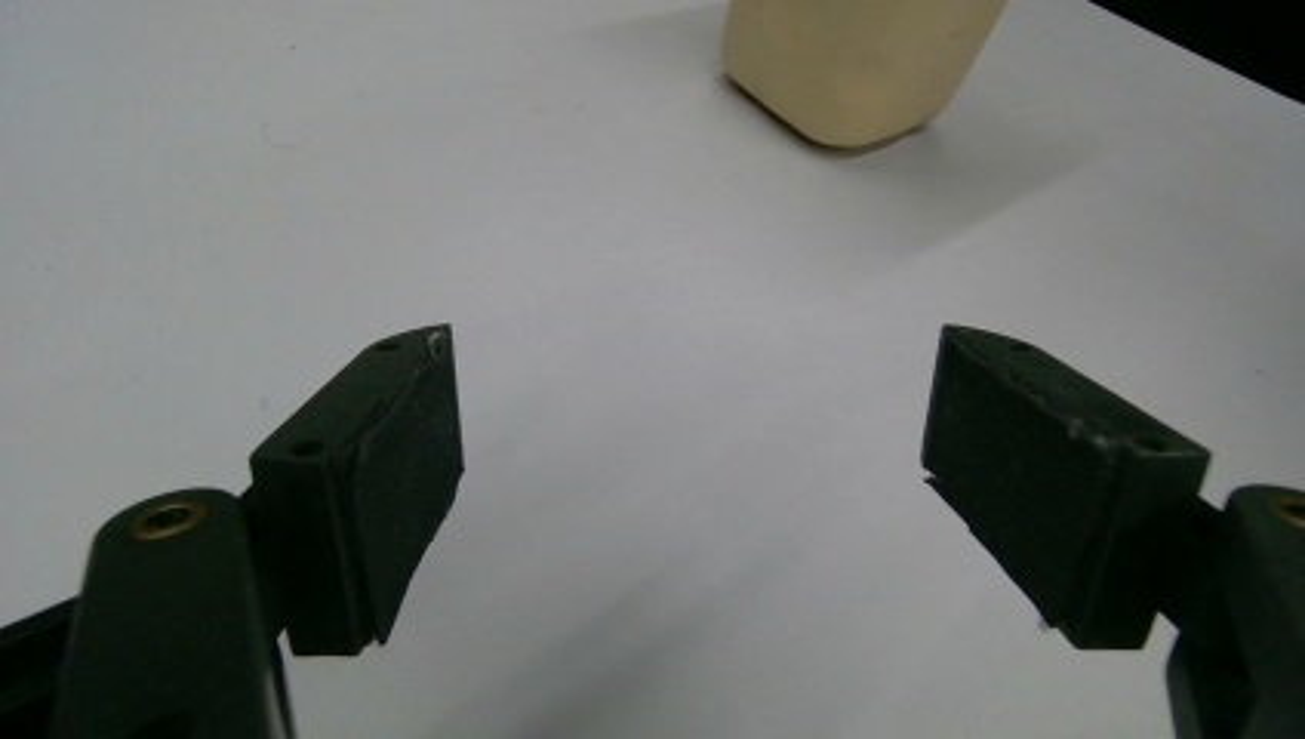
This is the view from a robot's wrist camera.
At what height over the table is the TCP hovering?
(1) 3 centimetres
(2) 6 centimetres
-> (2) 6 centimetres
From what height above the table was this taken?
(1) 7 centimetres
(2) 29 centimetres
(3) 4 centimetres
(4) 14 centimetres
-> (4) 14 centimetres
